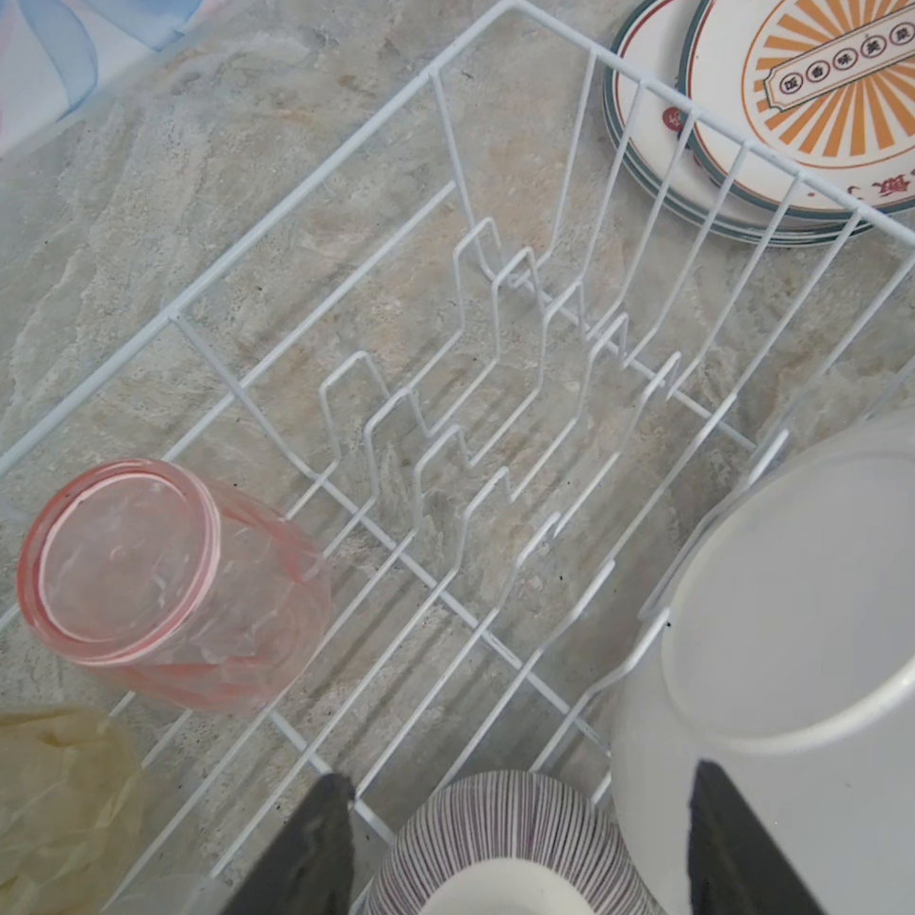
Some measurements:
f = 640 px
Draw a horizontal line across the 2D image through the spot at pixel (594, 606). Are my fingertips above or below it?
The fingertips appear below the spot at pixel (594, 606) in the 2D image.

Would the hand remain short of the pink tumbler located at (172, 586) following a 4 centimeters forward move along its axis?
Yes.

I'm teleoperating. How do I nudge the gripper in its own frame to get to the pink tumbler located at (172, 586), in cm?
In the end effector's own frame, reaching the pink tumbler located at (172, 586) takes a move of 10.3 centimeters to the left, 3.9 centimeters down and 9.9 centimeters forward.

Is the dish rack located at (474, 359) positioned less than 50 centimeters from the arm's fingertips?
Yes.

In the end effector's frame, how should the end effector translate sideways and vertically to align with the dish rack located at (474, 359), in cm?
The alignment correction needed for the dish rack located at (474, 359) in the gripper's frame is 1.4 centimeters to the left and 3.2 centimeters down.

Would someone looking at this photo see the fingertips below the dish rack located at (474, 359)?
Yes.

